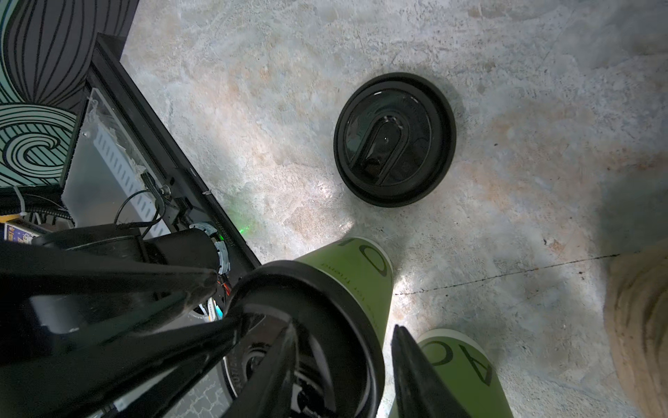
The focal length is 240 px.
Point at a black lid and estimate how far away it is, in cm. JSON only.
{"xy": [395, 134], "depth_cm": 15.9}
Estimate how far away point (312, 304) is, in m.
0.100
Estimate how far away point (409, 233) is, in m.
0.192
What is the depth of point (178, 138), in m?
0.283
